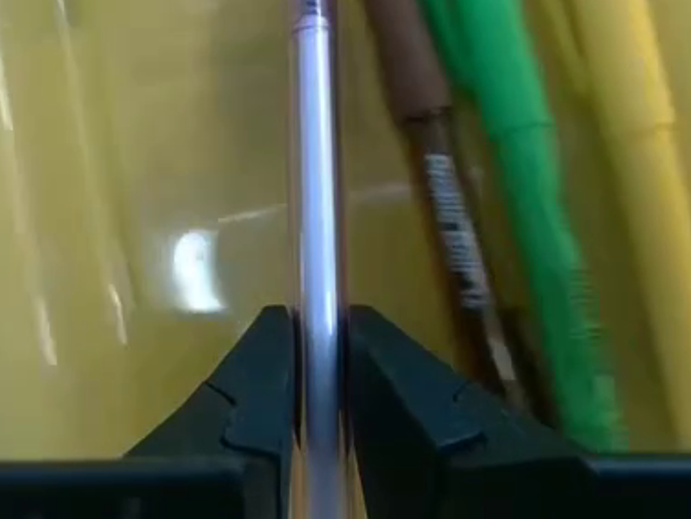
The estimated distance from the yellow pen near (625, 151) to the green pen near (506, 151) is 2.2 cm.
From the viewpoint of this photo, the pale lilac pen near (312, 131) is 10.6 cm away.
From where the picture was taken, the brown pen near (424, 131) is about 11.3 cm away.
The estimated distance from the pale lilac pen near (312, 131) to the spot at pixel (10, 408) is 9.1 cm.
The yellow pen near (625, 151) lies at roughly 11.5 cm from the camera.
